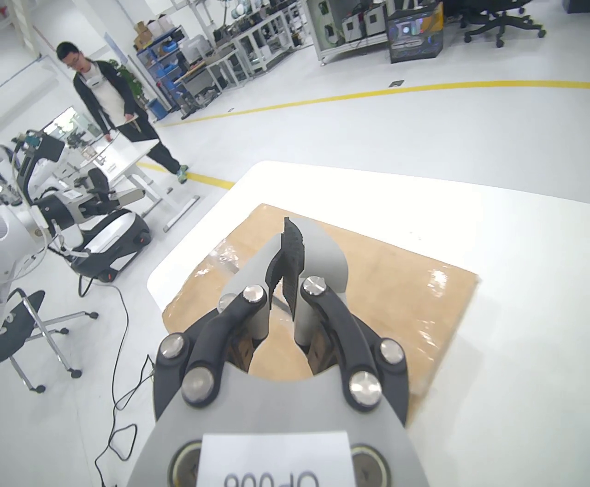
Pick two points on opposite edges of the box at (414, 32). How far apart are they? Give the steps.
Physical span: about 49.8 cm
Opposite edges: (387, 36), (442, 28)
Span in the image = sqrt((442 - 387)^2 + (36 - 28)^2) = 56 px
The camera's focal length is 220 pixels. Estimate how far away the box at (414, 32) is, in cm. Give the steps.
Distance from the camera = focal length * physical span / span in the image = 220 * 49.8 / 56 = 195.6 cm
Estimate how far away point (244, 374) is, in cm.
6.1
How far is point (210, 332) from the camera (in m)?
0.070
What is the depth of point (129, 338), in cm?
141.6
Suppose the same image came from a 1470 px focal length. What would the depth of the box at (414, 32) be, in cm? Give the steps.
Distance from the camera = focal length * physical span / span in the image = 1470 * 49.8 / 56 = 1307.2 cm
